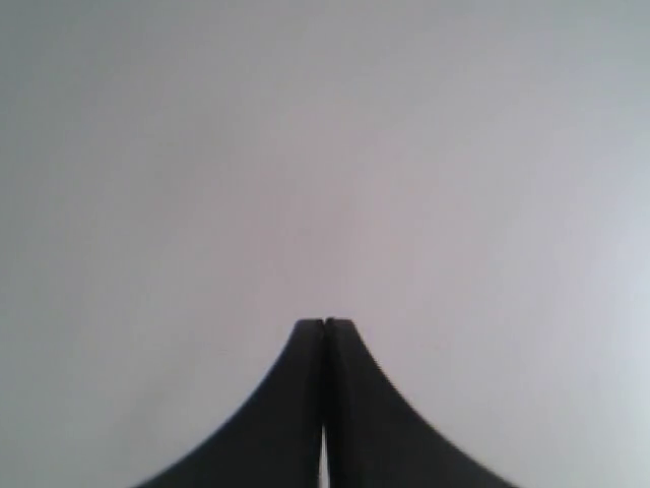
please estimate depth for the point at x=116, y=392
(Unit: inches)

23.4 in

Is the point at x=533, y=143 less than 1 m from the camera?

yes

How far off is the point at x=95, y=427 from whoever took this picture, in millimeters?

588 mm

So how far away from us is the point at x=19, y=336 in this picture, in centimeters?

56.1 cm

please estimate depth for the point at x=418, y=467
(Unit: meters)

0.063 m

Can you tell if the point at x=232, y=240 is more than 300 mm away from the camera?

yes

